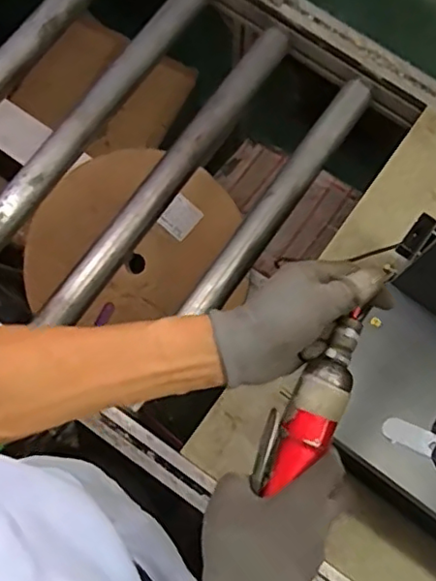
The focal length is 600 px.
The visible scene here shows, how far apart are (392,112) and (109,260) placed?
1.561 feet

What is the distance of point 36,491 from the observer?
40.1cm

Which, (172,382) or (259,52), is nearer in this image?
(172,382)

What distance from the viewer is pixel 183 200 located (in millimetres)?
1025

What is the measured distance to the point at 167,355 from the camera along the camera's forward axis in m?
0.43

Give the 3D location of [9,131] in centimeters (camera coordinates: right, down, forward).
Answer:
(-39.5, -30.1, 117.1)

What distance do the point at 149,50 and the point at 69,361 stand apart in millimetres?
653

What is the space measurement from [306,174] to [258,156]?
459 millimetres

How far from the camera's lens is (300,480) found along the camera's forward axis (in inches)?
17.00

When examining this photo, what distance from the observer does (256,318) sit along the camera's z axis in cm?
43.3

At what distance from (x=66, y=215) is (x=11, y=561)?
0.83 m

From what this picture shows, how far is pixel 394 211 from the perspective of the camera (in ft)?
2.70

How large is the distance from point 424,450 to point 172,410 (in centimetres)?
107.7

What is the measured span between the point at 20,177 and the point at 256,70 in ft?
1.24

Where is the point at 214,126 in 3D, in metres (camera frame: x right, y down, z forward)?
(-0.004, -0.239, 0.893)

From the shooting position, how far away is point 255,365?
44.3 cm

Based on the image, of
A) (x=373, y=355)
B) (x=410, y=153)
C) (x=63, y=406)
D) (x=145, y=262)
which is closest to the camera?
(x=63, y=406)

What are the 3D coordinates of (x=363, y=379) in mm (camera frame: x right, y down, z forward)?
(180, 110, 732)

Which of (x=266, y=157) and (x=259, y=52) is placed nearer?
(x=259, y=52)

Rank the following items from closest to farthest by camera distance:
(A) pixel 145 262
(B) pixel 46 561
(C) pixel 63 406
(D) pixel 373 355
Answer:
(B) pixel 46 561
(C) pixel 63 406
(D) pixel 373 355
(A) pixel 145 262

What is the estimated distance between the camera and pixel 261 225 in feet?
2.80

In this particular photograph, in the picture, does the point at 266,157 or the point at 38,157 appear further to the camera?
the point at 266,157

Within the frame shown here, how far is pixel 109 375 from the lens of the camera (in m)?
0.43
